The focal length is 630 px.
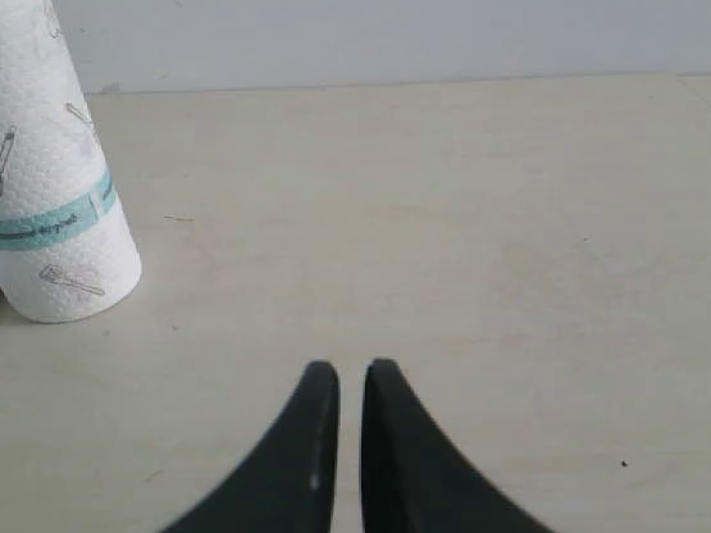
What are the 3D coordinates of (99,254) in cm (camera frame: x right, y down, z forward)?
(-15.0, -0.7, 37.2)

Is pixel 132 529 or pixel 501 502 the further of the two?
pixel 132 529

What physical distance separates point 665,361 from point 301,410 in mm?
303

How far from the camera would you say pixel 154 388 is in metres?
0.342

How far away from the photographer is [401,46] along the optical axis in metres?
0.636

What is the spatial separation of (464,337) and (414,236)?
0.103m

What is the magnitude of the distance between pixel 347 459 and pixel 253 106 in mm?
423

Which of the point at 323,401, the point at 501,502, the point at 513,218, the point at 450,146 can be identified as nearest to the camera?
the point at 501,502

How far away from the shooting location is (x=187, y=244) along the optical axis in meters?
0.446

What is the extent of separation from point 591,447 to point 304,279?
0.636ft

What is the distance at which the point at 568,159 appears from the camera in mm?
520

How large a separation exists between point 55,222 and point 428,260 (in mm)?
225

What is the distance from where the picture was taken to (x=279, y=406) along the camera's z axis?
0.328 meters

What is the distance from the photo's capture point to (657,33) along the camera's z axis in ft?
2.058

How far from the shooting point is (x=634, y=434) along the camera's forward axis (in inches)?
12.09

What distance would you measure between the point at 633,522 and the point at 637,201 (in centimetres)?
26.3

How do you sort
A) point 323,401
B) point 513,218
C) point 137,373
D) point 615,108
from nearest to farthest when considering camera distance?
point 323,401 → point 137,373 → point 513,218 → point 615,108

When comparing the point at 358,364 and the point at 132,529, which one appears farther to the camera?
the point at 358,364

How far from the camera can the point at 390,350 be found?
1.167 feet

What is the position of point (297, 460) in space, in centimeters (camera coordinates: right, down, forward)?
(-0.7, 2.5, 8.2)

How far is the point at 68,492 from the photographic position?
0.295m

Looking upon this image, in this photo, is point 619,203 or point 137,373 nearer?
point 137,373

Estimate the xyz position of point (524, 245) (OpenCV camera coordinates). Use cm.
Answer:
(11.5, -1.4, 42.9)
